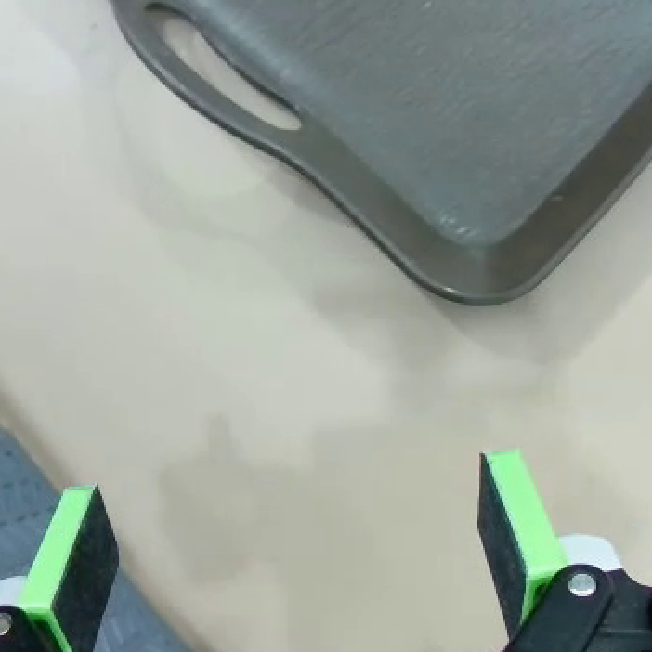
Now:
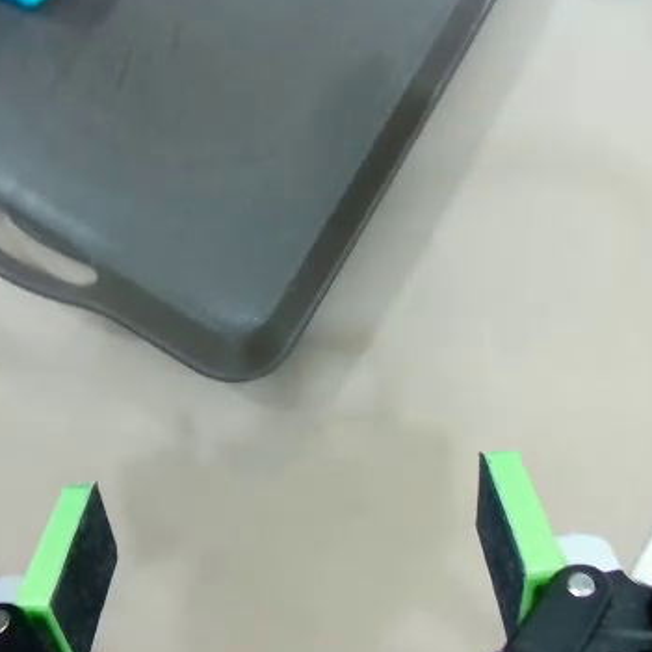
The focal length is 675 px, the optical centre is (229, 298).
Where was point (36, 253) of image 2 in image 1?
[225, 85]
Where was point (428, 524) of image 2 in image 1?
[627, 552]
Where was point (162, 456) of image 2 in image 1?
[327, 379]
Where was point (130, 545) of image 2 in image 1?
[254, 483]
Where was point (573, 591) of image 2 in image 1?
on the gripper
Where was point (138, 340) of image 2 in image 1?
[333, 223]
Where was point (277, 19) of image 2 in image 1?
out of view
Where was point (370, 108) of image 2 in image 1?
out of view
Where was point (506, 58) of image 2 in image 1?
out of view
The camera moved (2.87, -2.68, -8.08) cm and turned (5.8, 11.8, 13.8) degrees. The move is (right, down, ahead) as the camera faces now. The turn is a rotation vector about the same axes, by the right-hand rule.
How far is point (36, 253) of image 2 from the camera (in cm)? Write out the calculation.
Match in image 1: (225, 85)
Lens distortion: too large to triangulate
Depth ≈ 34.7 cm
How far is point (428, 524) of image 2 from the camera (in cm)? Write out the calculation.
Match in image 1: (627, 552)
Lens distortion: too large to triangulate
Depth ≈ 31.4 cm
